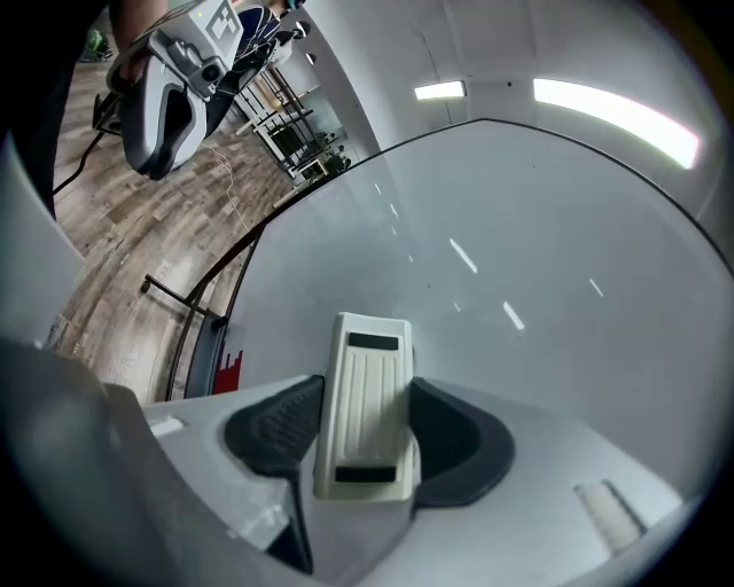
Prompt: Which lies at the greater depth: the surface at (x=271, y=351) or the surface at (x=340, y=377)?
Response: surface at (x=271, y=351)

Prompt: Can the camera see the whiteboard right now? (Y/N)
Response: Y

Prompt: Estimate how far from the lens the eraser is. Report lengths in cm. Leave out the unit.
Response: 8.7

